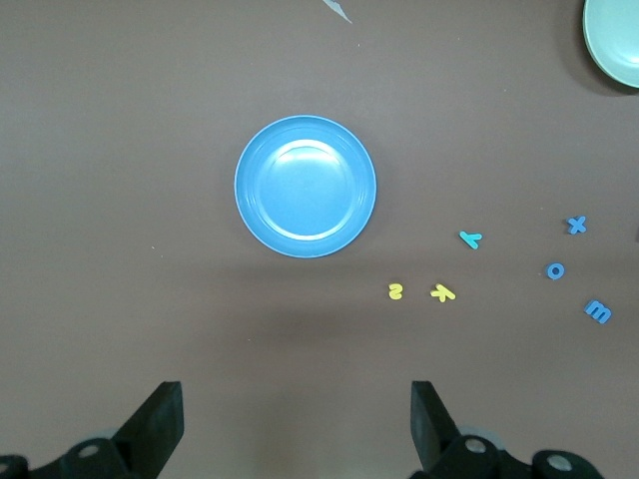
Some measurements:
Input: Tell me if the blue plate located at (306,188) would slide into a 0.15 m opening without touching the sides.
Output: No
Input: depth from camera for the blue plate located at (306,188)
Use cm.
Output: 55.6
